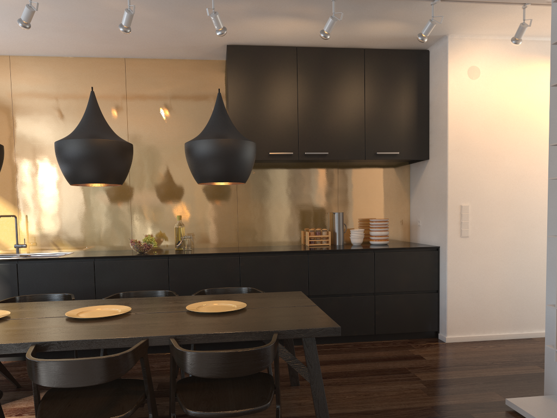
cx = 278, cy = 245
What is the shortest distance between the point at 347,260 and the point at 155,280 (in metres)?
1.74

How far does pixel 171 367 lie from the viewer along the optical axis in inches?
87.0

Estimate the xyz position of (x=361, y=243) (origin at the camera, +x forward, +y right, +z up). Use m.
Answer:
(4.97, 0.86, 0.02)

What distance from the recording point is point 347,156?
4626 millimetres

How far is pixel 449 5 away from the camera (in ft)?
12.0

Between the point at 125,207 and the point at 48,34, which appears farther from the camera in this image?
the point at 125,207

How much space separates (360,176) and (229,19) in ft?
6.91

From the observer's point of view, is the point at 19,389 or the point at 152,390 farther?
the point at 19,389

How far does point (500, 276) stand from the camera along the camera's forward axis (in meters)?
4.51

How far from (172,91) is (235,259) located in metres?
1.87

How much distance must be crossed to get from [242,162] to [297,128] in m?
2.03

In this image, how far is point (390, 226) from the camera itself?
17.1ft

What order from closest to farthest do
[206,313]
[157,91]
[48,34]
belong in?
[206,313] < [48,34] < [157,91]

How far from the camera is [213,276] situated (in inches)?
169

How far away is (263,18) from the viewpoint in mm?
3855

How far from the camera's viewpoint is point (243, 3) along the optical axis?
357 cm

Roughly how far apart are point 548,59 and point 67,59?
4555mm

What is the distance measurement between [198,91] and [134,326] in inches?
123

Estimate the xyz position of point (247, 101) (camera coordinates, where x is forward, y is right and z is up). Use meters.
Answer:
(4.47, -0.29, 1.33)

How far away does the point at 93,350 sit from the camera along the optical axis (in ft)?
13.9

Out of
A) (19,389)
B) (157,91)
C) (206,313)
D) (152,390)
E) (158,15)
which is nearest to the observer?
(152,390)

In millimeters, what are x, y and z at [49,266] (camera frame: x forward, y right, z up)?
(4115, -1961, -181)
